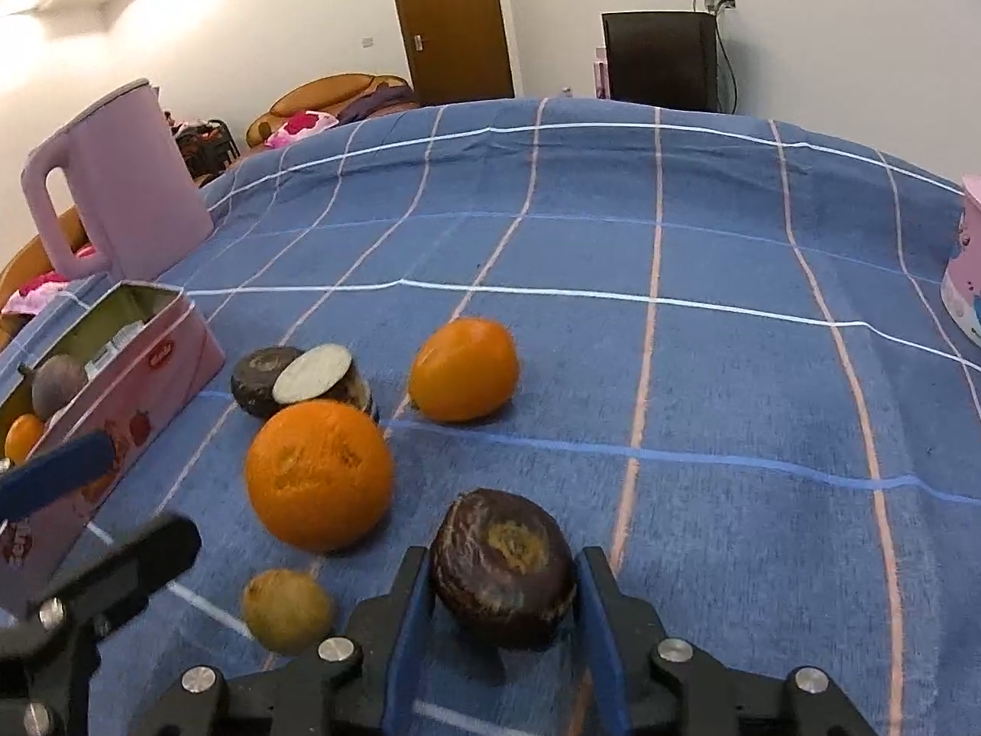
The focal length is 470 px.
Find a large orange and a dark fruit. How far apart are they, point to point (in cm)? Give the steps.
Large orange: pixel (318, 465), depth ≈ 12.0 cm
Dark fruit: pixel (501, 559), depth ≈ 10.3 cm
Offset across the image ≈ 5.3 cm
Depth offset = 12.0 - 10.3 = 1.7 cm
Distance = √(offset across the image² + depth offset²) = √(5.3² + 1.7²) = 5.6 cm
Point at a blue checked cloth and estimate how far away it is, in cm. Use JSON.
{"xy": [790, 455], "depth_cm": 13.4}
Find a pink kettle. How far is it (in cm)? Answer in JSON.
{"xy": [140, 206], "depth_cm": 32.3}
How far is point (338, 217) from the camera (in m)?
0.33
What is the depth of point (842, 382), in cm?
15.0
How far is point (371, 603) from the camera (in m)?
0.09
